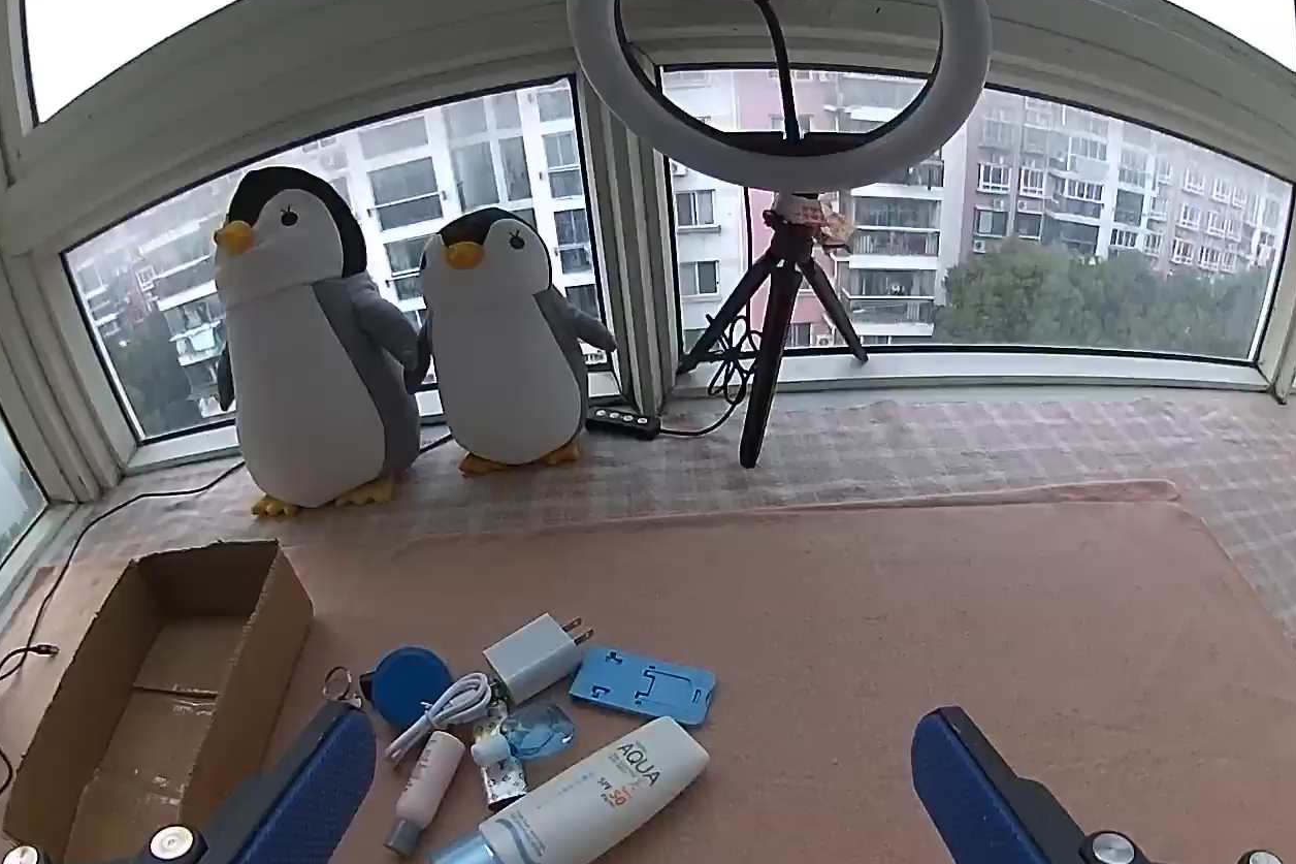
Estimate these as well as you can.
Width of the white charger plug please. ~5.3 cm
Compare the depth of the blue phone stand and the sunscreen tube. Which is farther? the blue phone stand
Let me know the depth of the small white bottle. ~29.5 cm
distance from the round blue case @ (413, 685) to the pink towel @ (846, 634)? ~25.8 cm
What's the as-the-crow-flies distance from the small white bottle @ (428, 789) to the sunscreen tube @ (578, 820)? ~8.5 cm
